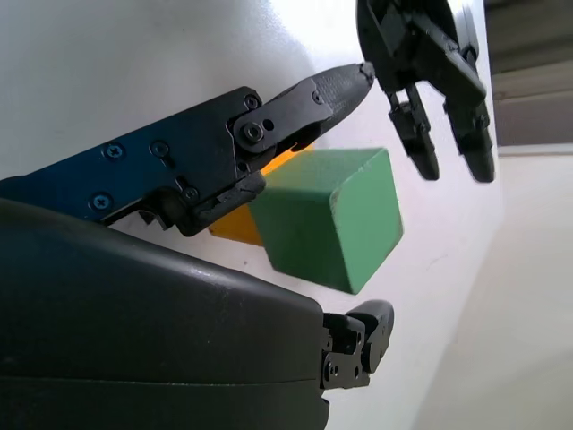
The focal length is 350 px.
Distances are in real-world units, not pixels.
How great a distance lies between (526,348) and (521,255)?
0.258 m

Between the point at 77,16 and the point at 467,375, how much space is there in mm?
818

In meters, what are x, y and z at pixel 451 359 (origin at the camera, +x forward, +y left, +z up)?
(0.700, -0.315, -0.288)

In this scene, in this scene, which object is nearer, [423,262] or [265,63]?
[265,63]

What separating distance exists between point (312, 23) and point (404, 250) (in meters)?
0.316

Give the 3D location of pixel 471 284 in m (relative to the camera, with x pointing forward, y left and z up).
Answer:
(0.747, -0.378, -0.146)

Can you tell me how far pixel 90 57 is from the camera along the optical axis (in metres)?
0.195

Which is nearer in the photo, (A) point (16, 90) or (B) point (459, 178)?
(A) point (16, 90)

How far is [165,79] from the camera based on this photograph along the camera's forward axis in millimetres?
227

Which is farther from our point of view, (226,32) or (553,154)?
(553,154)

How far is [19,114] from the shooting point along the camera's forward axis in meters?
0.174

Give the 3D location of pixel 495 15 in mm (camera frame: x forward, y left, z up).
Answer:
(1660, -959, 954)

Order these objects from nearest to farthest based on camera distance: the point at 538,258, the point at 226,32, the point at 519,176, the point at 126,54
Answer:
the point at 126,54
the point at 226,32
the point at 538,258
the point at 519,176

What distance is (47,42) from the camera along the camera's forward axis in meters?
0.180

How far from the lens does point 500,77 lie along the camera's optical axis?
5.611 ft

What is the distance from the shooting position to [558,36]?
59.18 inches

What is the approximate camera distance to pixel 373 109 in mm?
410

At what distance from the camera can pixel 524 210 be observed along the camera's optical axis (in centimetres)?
95.1

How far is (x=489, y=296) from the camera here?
80.1 cm

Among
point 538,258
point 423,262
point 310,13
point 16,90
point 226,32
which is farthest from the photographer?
point 538,258

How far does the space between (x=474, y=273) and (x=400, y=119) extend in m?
0.563

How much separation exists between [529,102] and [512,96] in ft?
0.289

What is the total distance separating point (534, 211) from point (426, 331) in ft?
1.908
